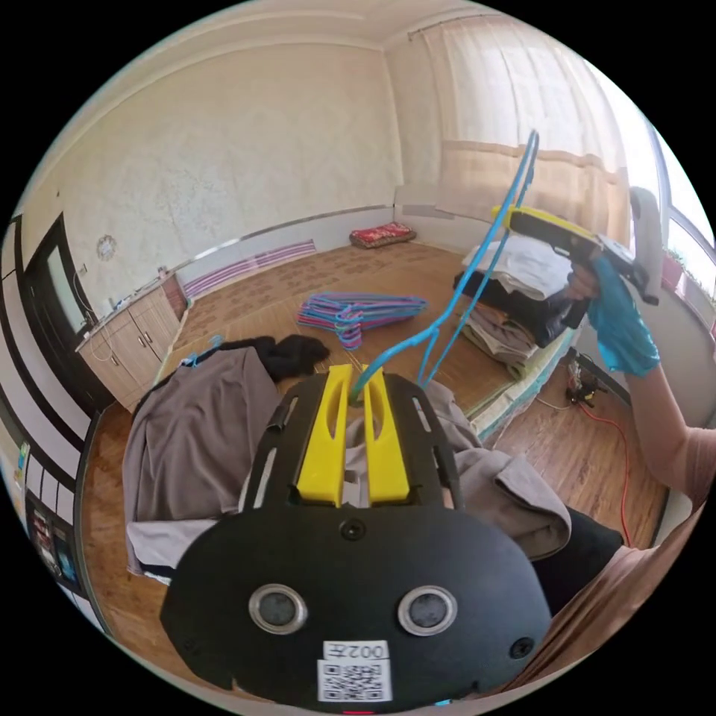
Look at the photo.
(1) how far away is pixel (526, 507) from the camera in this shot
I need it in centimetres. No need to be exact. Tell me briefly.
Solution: Pixel (526, 507) lies at roughly 22 centimetres from the camera.
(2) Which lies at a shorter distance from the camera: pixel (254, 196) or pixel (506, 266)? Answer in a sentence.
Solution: Between pixel (506, 266) and pixel (254, 196), the nearer to the camera turns out to be pixel (506, 266).
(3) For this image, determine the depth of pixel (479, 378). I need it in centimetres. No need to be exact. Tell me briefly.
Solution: In camera coordinates, pixel (479, 378) has a depth of 52 centimetres.
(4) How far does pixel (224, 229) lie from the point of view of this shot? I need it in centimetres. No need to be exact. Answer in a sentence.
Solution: The distance between the camera and pixel (224, 229) comes out to 137 centimetres.
